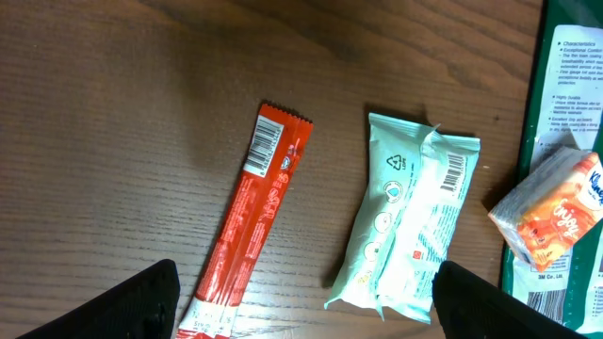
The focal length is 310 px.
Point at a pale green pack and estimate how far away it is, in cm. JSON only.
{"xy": [424, 161], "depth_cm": 18.4}
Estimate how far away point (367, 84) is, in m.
0.19
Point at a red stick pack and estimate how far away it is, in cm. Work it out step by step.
Location: (281, 133)
Endpoints: (224, 222), (266, 237)
Apparent size = sqrt((266 - 224)^2 + (237 - 222)^2) = 45 px
Real size ≈ 2.7 cm
Distance = focal length * real size / apparent size = 310 * 2.7 / 45 = 18.6 cm
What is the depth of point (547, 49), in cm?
20.7
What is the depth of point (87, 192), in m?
0.17
